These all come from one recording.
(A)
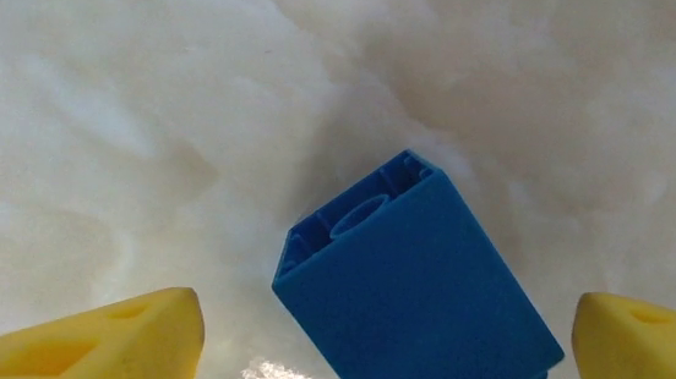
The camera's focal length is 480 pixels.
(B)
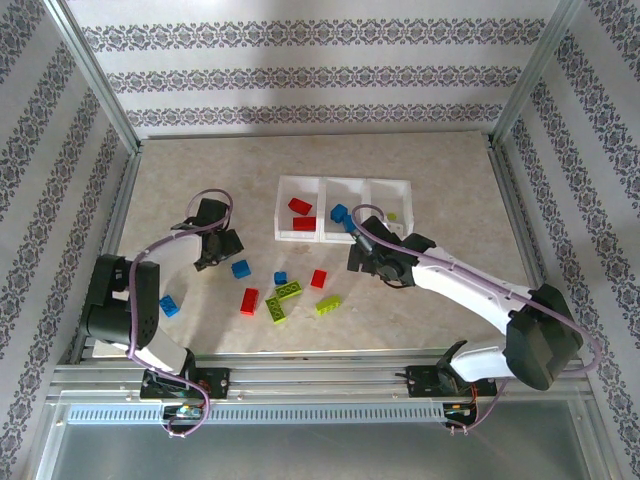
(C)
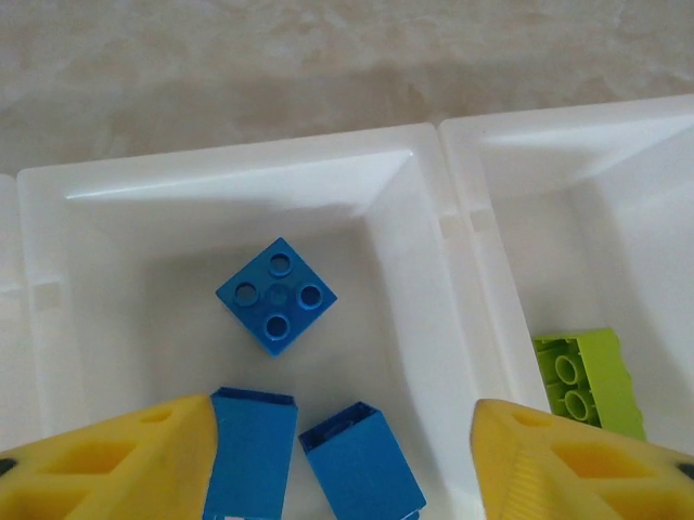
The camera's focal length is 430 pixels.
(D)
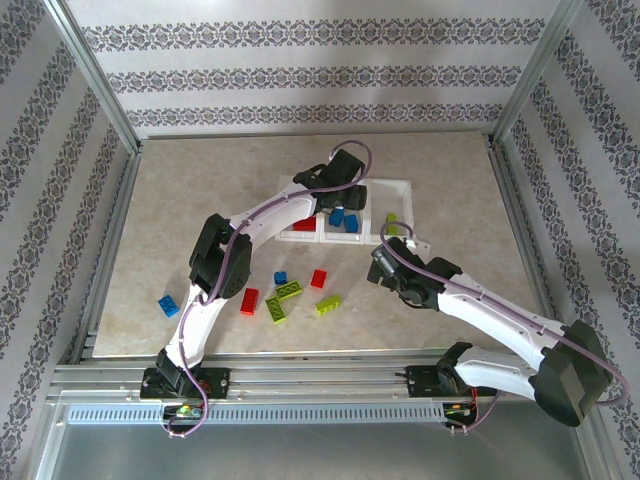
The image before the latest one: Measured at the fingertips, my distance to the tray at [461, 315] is five centimetres.
